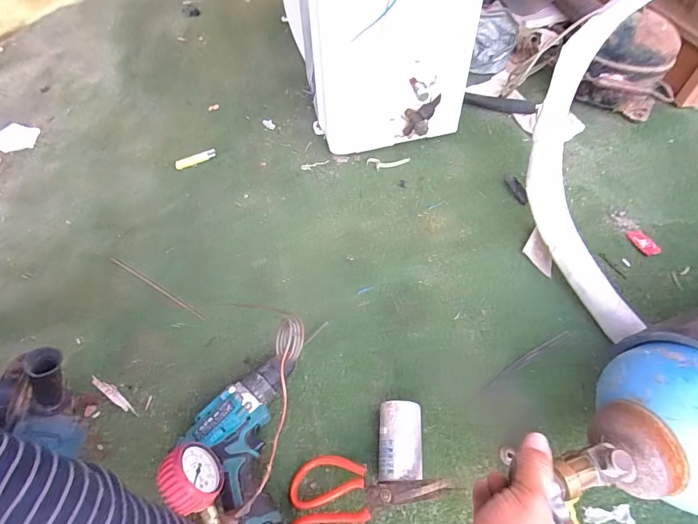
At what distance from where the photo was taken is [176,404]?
0.563 meters

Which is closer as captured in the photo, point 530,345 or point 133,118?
point 530,345

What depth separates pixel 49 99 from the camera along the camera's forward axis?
1.040 m

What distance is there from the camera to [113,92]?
41.86 inches

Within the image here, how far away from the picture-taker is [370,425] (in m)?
0.520

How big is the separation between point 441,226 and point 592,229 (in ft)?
0.884

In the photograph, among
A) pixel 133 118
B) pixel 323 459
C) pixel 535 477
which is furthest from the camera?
pixel 133 118

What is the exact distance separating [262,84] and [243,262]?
60.3 cm

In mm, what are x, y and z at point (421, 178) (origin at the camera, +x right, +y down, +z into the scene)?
(145, -167, 809)

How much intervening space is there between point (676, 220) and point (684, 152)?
19.5cm

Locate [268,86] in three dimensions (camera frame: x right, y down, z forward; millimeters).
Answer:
(-213, -464, 1075)

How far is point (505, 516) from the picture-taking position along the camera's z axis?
28.5 cm

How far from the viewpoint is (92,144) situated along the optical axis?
929mm

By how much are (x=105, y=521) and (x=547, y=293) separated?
1.994 ft

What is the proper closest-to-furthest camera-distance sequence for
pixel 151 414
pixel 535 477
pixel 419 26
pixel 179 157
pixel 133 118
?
pixel 535 477 → pixel 151 414 → pixel 419 26 → pixel 179 157 → pixel 133 118

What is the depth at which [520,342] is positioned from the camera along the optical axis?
0.571 meters

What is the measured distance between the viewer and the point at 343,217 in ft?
2.404

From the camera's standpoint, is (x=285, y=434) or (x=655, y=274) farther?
(x=655, y=274)

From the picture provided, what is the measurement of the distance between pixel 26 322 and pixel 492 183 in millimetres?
840

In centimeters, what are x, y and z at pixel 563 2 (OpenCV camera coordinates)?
(55.1, -66.5, 104.1)

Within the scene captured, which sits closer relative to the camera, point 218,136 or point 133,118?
point 218,136

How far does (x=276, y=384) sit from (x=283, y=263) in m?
0.207

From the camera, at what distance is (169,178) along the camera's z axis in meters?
0.829
